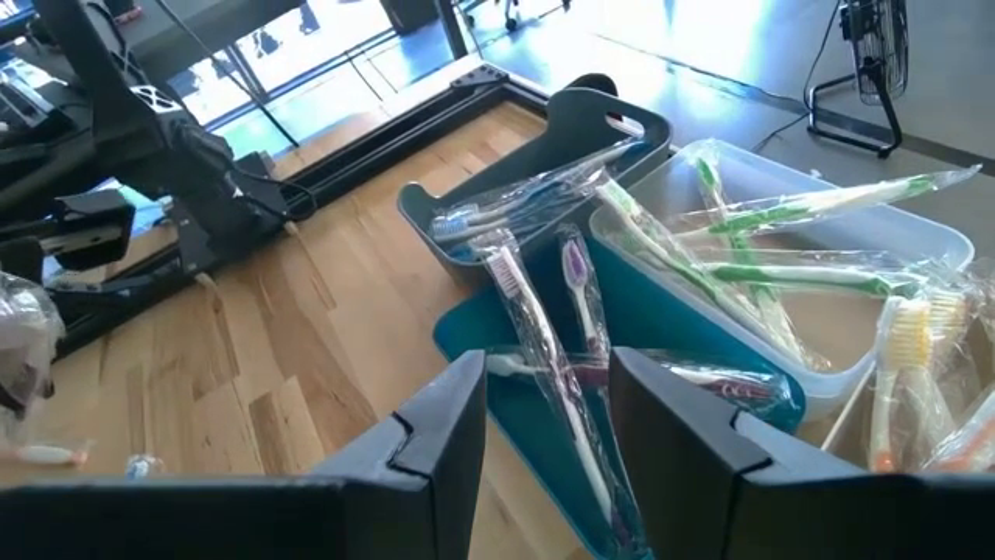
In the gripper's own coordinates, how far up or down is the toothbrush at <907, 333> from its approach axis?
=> 36 mm down
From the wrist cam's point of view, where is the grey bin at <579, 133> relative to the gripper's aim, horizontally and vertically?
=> 55 mm to the right and 19 mm up
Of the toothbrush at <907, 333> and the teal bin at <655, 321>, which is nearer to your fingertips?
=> The toothbrush
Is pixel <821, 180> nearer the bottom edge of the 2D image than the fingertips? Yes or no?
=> No
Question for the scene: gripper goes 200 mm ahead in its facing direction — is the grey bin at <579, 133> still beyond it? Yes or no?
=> Yes
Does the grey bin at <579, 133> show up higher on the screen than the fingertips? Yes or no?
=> Yes
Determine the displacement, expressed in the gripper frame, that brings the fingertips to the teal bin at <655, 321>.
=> 78 mm to the right, 74 mm down and 179 mm forward
